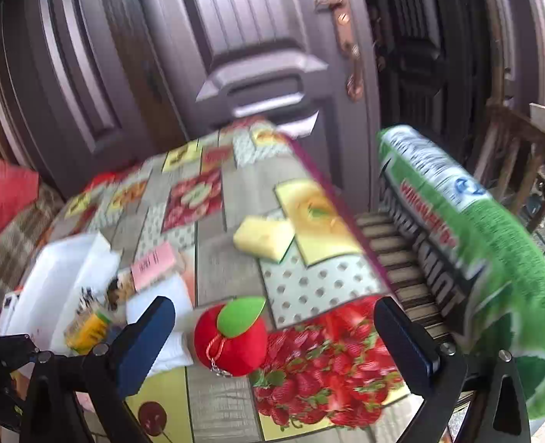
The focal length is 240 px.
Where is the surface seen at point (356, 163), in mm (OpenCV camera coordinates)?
(396, -277, 1049)

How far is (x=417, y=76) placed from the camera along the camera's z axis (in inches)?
45.77

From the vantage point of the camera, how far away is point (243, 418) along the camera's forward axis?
15.3 cm

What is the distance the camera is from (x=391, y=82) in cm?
140.6

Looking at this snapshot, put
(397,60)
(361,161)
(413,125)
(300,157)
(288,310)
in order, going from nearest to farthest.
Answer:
(288,310)
(300,157)
(361,161)
(397,60)
(413,125)

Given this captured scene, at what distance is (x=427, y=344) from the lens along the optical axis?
64 millimetres

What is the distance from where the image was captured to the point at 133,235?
39.7 centimetres

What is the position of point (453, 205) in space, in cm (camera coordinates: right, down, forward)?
(28.6, -2.8, 29.6)

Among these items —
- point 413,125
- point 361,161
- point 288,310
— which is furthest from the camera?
point 413,125

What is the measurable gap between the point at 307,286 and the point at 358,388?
0.115 metres

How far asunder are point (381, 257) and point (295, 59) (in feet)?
2.459

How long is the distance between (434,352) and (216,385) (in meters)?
0.198

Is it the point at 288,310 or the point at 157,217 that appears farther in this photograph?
the point at 157,217

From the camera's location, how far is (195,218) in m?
0.381

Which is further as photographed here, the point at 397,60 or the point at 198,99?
the point at 397,60

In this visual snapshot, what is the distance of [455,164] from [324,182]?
0.277 metres

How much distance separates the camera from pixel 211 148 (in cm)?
57.4

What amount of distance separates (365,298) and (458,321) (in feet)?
0.683

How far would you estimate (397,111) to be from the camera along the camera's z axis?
4.964ft

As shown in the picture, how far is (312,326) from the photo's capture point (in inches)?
8.04

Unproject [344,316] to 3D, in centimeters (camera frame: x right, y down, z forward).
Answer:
(6.7, 8.8, 20.1)

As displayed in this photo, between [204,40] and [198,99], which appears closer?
[204,40]

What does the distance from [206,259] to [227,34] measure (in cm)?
79.3
